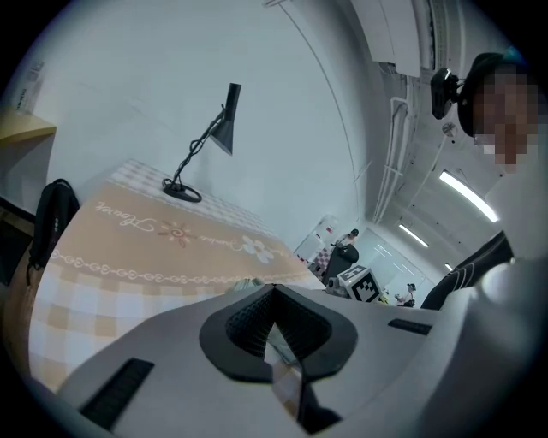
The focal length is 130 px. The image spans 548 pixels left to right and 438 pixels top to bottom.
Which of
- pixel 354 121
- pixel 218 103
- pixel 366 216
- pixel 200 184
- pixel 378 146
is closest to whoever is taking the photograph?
pixel 218 103

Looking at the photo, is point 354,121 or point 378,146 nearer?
point 354,121

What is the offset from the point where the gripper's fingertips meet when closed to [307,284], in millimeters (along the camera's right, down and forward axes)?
(164, 272, 483)

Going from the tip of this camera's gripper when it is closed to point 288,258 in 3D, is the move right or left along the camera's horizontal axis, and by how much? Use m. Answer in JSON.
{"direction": "right", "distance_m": 0.084}

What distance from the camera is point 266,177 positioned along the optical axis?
105.8 cm

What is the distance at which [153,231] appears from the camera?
10.28 inches

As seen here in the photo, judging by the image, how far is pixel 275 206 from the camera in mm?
1309

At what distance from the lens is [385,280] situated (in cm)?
332.2

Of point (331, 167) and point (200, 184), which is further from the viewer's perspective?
point (331, 167)

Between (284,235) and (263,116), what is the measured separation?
1367 millimetres

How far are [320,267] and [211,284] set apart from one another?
257.8 centimetres

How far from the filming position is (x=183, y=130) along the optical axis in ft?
1.827

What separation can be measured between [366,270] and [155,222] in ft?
1.695

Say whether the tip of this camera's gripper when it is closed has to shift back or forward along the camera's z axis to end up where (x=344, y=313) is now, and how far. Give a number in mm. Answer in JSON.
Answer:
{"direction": "back", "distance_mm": 59}

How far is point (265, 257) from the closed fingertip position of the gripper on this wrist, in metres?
0.464

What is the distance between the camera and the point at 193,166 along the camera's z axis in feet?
2.296

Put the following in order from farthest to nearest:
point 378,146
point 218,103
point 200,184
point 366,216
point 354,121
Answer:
1. point 366,216
2. point 378,146
3. point 354,121
4. point 200,184
5. point 218,103

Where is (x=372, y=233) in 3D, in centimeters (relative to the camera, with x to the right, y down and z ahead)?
(359.2, 50.4, 398.7)

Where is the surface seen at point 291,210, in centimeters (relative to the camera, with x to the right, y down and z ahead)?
(21.5, -10.8, 149.9)

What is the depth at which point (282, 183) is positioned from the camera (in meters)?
1.199

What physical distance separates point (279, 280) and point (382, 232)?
5.102 metres

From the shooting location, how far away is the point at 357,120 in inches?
48.98

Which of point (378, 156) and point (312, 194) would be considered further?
point (378, 156)

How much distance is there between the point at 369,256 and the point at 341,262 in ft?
12.506

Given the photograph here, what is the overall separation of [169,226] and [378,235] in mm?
5400

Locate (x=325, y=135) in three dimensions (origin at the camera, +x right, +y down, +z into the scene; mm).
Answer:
(540, -860, 1141)

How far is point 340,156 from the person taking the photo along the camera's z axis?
57.13 inches
